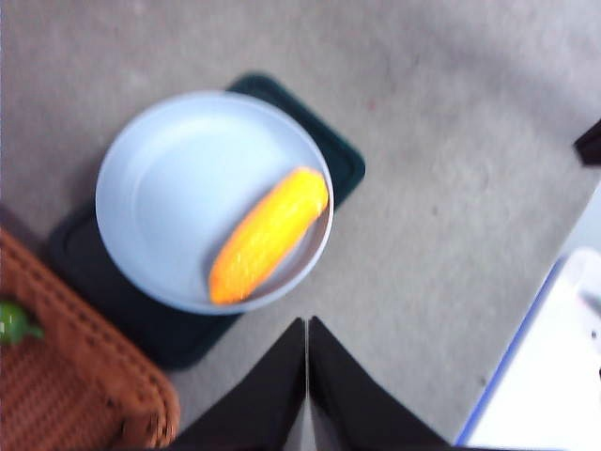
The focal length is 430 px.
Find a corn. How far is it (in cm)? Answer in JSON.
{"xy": [269, 234], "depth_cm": 35.2}
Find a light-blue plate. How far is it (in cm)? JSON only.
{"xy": [179, 179], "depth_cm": 40.4}
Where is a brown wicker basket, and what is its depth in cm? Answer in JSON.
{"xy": [66, 377], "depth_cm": 32.3}
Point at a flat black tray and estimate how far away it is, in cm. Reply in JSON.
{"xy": [142, 320], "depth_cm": 35.3}
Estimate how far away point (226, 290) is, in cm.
34.3
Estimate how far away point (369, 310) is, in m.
0.394
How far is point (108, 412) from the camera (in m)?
0.320
